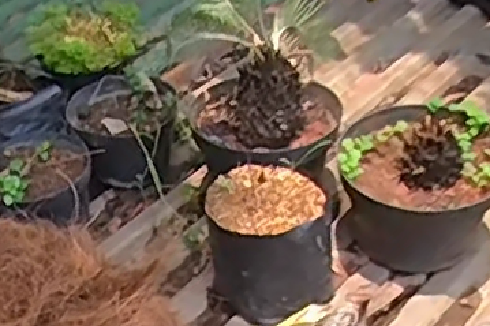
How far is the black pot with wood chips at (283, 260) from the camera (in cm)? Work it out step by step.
Opposite edges: (324, 169), (323, 302)
Real size ≈ 17.4 cm
Size in pixels = √((324 − 323)² + (302 − 169)²) = 133 px
Focal length ≈ 780 px
Distance = focal length × real size ÷ size in pixels = 780 × 17.4 ÷ 133 = 102.0 cm
